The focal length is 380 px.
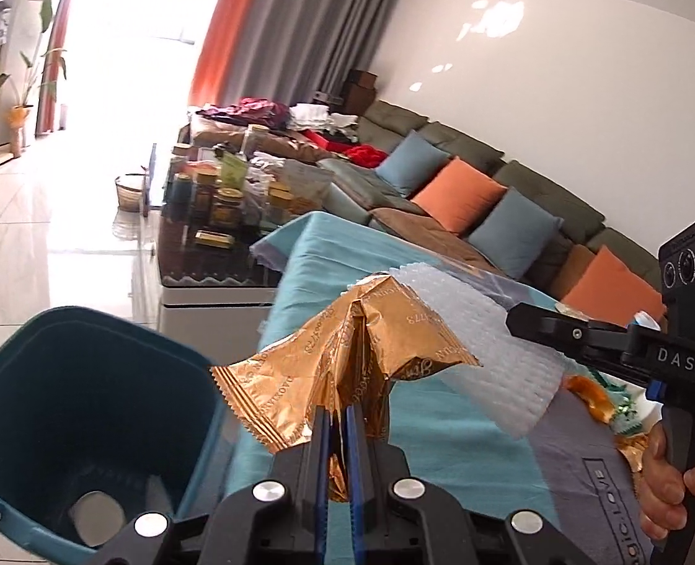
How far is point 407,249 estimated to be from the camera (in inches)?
20.02

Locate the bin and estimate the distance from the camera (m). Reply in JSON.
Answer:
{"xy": [84, 414], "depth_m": 0.295}

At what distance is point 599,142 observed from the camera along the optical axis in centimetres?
169.4

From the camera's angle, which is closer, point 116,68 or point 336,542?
point 336,542

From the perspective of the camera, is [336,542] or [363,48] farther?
[363,48]

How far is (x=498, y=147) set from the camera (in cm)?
230.2

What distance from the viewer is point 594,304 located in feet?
4.39

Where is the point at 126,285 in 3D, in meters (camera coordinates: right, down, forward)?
(-0.888, -0.004, 1.357)

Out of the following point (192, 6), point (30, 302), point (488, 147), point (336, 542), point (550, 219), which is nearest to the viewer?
point (336, 542)

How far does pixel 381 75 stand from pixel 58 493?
3988mm

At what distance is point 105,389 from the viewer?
290 millimetres

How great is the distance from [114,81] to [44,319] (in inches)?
156.69

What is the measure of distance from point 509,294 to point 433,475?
14.97 inches

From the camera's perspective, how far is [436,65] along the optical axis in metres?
2.84

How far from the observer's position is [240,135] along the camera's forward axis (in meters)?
2.10

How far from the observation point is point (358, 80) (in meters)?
3.36

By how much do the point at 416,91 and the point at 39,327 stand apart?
340.3 cm

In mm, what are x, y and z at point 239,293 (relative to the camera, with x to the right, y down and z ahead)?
(-255, 24, 876)
